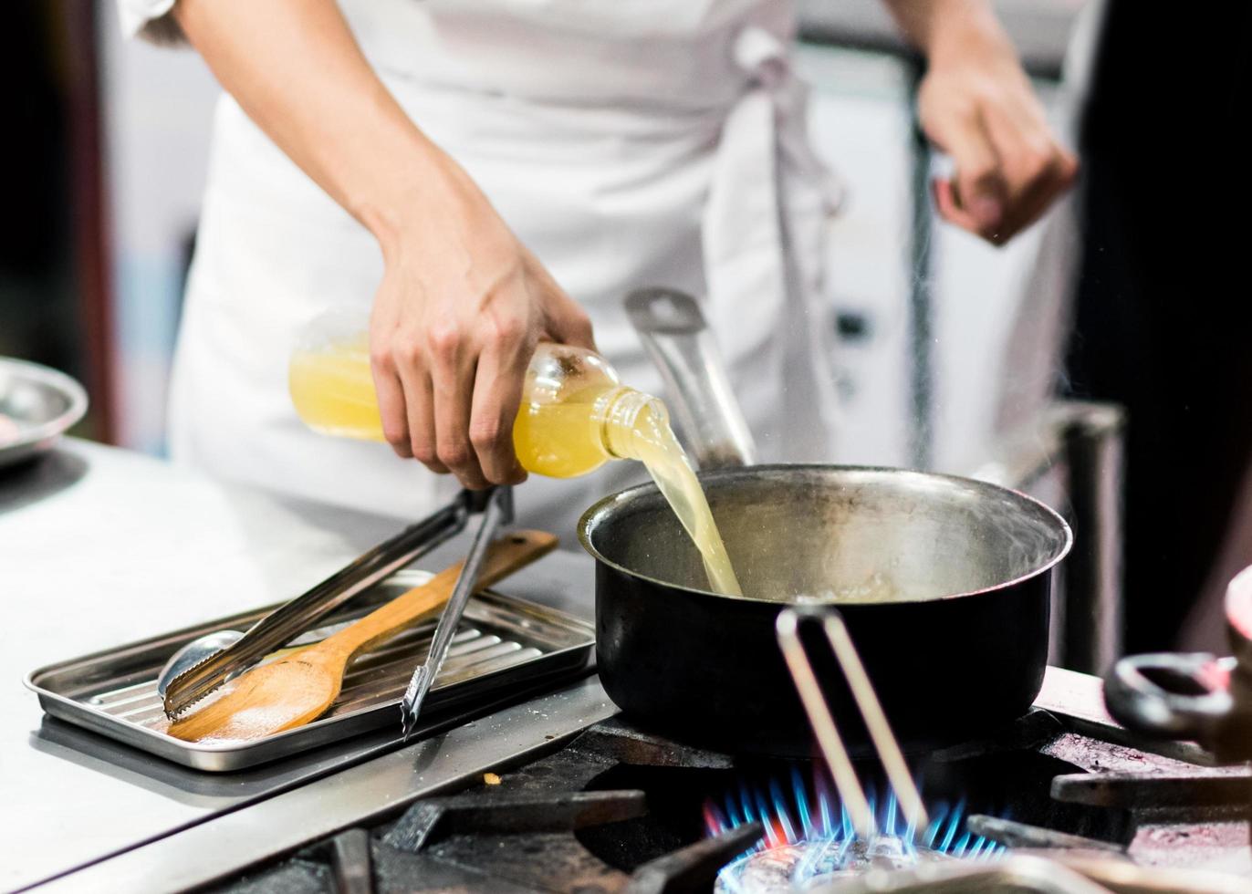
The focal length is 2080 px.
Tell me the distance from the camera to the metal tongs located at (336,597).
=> 108.2 cm
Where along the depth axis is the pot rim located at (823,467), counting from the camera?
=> 105.8 cm
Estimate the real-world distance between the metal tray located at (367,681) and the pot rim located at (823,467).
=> 25.4 cm
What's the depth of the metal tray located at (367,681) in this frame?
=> 103.6 cm
